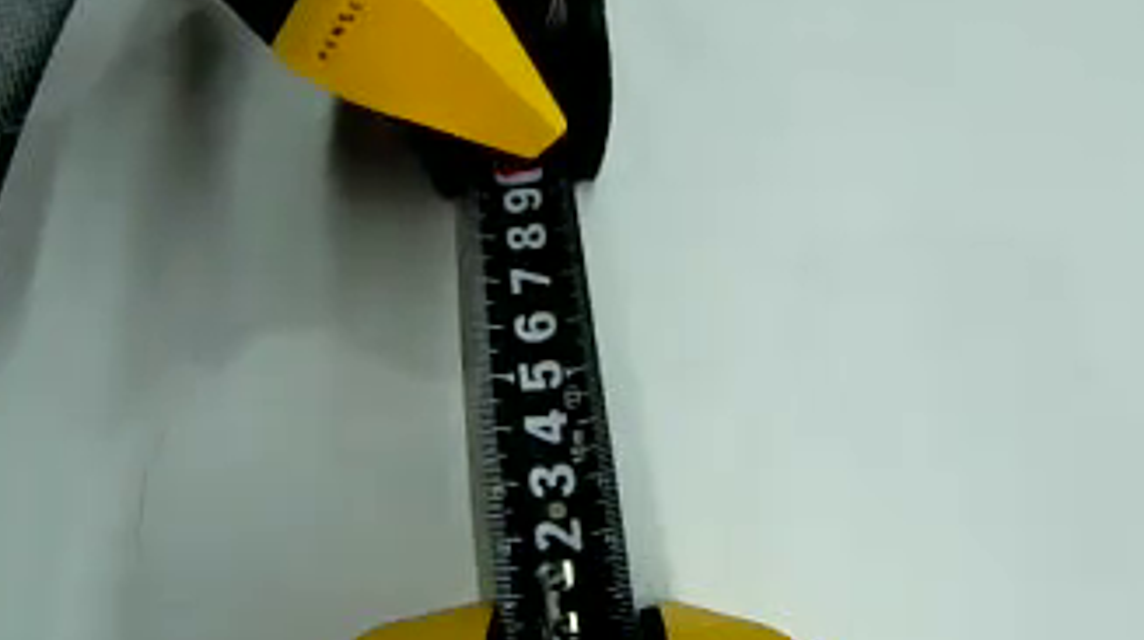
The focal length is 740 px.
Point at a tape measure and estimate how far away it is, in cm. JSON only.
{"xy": [547, 501], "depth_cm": 11.3}
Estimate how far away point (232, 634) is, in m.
0.125
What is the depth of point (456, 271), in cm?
16.4
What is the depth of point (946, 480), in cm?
13.4
